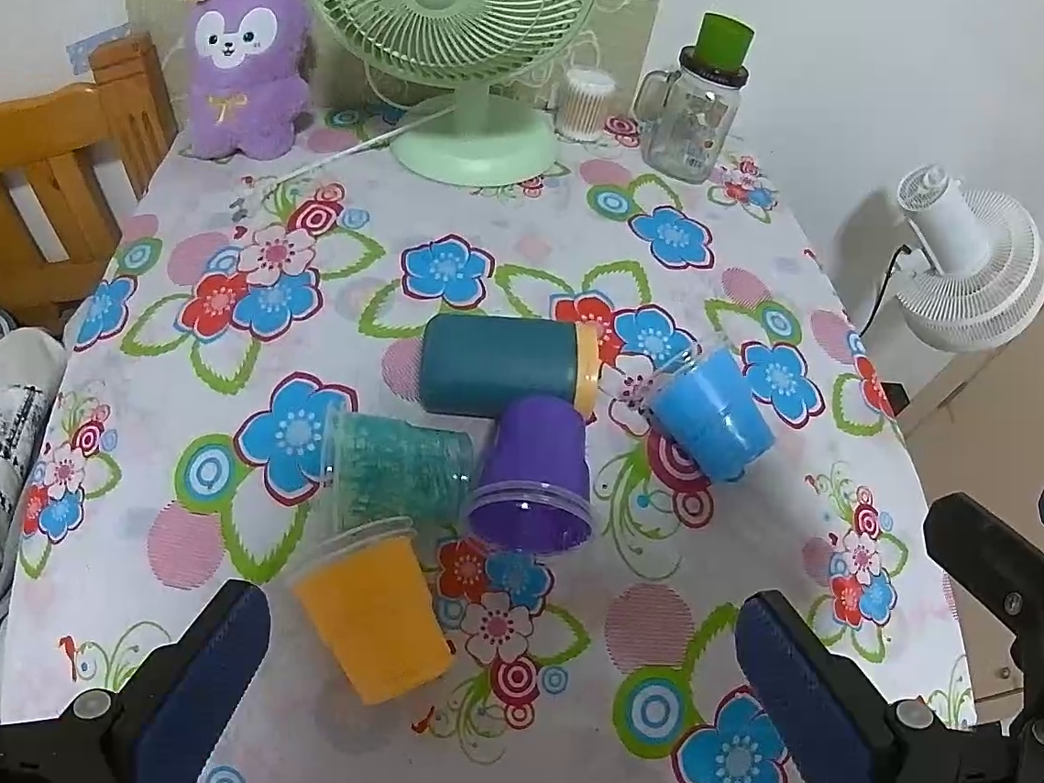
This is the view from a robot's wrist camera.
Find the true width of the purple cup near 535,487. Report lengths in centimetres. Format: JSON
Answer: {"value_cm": 5.9}
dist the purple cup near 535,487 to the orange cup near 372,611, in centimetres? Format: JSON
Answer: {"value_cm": 9.9}
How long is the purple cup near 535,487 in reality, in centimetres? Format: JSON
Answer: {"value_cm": 9.3}
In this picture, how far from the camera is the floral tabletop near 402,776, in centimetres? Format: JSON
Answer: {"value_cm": 26.1}
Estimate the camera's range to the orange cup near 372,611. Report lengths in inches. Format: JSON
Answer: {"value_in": 10.0}
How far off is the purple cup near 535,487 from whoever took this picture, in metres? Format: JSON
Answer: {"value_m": 0.274}
